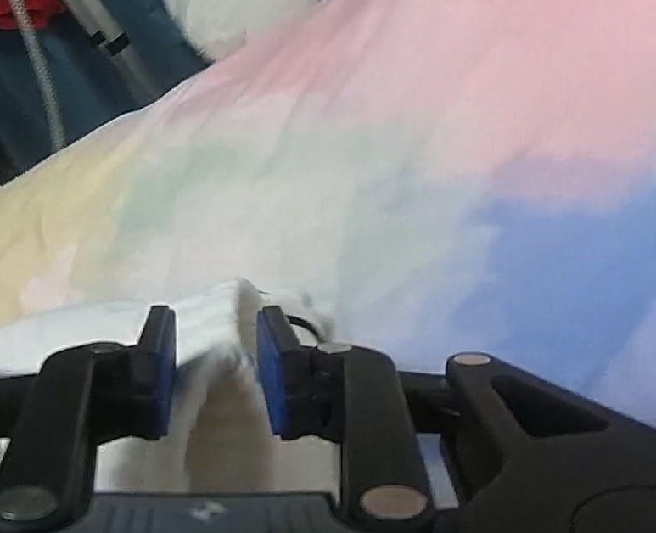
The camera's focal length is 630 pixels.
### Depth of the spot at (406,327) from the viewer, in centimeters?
25.7 cm

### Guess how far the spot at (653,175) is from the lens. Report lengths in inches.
9.8 in

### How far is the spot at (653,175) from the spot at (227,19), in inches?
31.6 in

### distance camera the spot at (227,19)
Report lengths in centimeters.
91.3 cm

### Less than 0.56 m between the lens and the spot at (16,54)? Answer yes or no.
no

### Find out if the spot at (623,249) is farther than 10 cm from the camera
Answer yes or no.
yes

